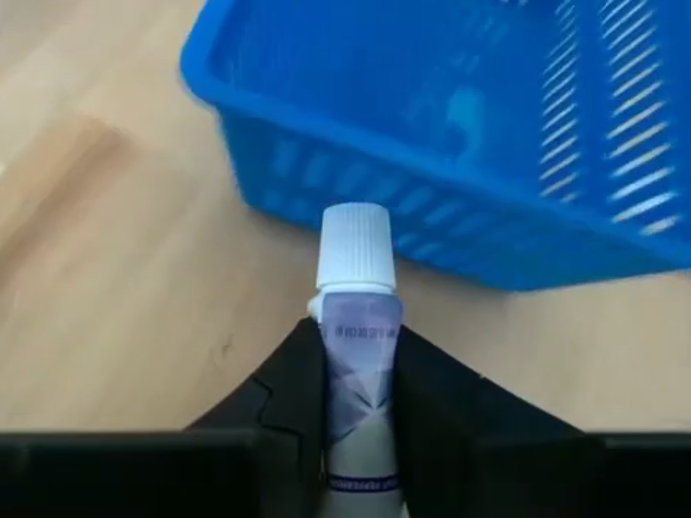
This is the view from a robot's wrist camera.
how much farther pixel <295, 92> is than pixel <474, 262>: 2.6 centimetres
distant one of pixel <674, 151>, the small white tube located at <359, 311>: pixel <674, 151>
deeper of pixel <419, 107> and pixel <608, 146>: pixel <419, 107>
pixel <147, 423> range from camera: 10.3 centimetres
